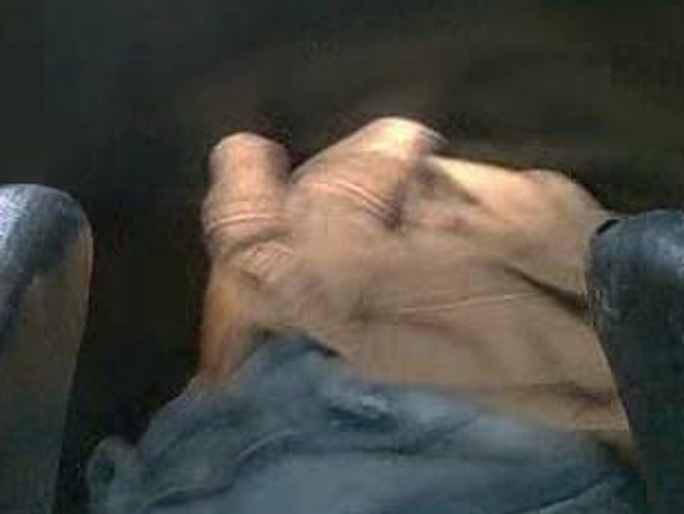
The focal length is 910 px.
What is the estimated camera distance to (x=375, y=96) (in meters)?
0.334

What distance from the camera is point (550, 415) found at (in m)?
0.313

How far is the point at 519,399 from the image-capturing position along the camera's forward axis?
31.6 centimetres

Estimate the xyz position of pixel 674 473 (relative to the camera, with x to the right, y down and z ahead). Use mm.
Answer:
(31, 20, 90)

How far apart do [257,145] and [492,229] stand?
0.097 meters

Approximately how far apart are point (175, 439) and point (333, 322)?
10.0cm

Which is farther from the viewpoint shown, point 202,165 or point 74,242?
point 202,165

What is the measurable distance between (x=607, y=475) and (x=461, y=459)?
4.7 cm

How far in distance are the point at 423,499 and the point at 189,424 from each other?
4.71 inches

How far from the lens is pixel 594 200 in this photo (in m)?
0.325

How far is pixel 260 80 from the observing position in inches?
13.02

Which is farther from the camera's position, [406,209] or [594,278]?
[406,209]

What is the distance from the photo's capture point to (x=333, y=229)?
34.4 cm

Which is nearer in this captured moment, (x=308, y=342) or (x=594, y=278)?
(x=594, y=278)

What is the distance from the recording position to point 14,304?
0.072 meters

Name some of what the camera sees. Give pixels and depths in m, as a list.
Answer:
- tan cloth (401, 262): 0.338 m

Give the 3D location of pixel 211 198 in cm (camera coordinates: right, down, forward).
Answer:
(-5.4, -2.4, 37.1)

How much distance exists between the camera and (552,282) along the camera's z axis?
31.7cm
